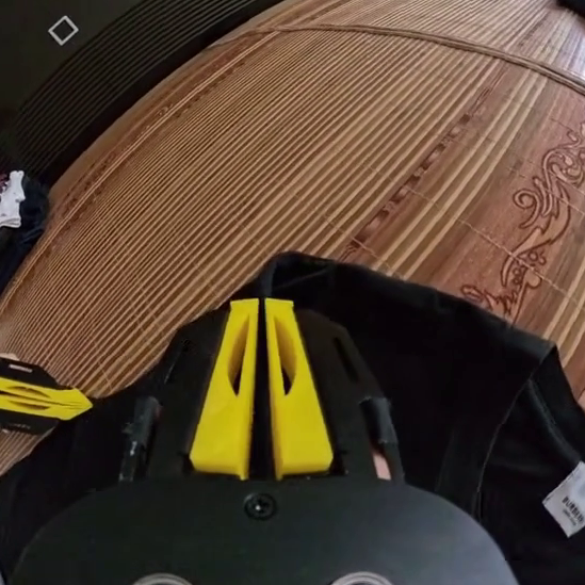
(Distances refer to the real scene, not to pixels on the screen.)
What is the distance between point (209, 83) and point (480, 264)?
0.715 m

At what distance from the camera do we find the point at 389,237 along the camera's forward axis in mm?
283

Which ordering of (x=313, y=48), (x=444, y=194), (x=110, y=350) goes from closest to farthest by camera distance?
(x=444, y=194) < (x=110, y=350) < (x=313, y=48)

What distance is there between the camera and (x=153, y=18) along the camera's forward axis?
0.778 m

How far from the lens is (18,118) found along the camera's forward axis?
0.725 m

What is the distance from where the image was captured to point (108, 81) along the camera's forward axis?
2.777ft

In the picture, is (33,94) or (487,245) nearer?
(487,245)

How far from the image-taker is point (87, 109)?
867 millimetres

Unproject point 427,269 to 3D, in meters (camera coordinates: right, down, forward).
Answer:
(0.123, -0.020, 0.256)

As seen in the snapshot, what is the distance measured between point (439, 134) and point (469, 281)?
0.188 metres

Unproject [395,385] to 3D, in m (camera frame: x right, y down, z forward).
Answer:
(0.082, 0.073, 0.224)

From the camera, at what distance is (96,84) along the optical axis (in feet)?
2.717

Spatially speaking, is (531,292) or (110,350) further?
(110,350)

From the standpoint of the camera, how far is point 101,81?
0.832m

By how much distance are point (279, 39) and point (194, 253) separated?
0.614 meters

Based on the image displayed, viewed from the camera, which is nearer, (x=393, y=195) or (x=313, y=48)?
(x=393, y=195)

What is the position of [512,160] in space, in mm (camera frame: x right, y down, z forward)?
(239, -134, 253)

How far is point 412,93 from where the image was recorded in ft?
1.126

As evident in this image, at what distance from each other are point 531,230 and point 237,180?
370 millimetres

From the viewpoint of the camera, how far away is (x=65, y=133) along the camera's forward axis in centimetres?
87.0

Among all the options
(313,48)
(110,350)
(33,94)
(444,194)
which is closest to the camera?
(444,194)

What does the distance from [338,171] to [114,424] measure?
0.406 meters

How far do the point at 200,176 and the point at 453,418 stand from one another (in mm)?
469
